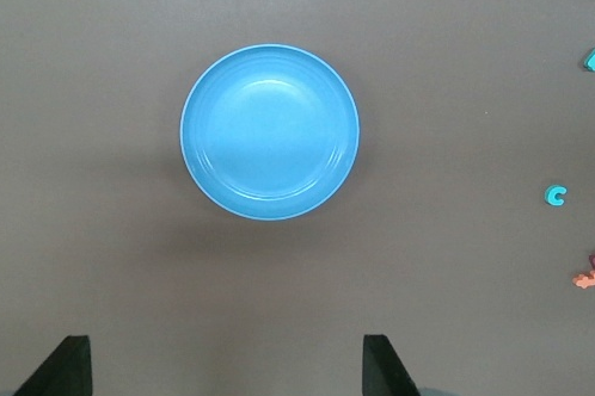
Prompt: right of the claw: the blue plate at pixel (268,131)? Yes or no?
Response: yes

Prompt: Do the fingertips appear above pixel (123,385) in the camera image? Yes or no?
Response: Yes.

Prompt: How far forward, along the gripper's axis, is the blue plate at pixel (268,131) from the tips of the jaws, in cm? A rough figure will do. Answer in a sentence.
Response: Counting only the direction the gripper points, the blue plate at pixel (268,131) is ahead of the jaw tips by 37 centimeters.

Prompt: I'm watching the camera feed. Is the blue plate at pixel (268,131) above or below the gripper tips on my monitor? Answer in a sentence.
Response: In the 2D image, the blue plate at pixel (268,131) is above the gripper tips.

